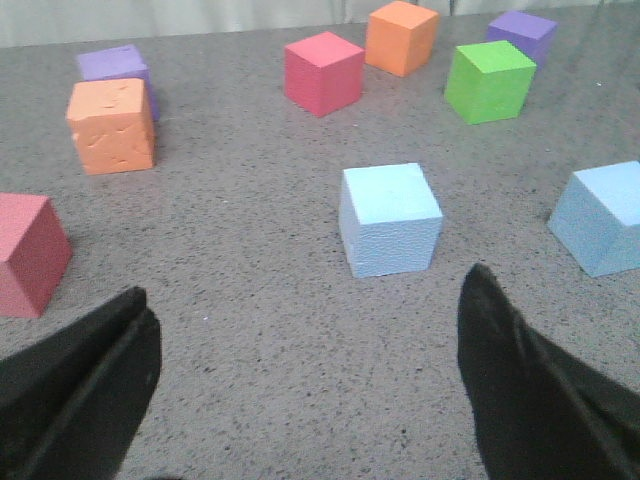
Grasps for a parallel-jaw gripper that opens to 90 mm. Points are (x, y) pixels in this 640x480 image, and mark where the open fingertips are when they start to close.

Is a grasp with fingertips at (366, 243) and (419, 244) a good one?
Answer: No

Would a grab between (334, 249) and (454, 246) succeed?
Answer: Yes

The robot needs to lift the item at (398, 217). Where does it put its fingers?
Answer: [[329, 208], [442, 233]]

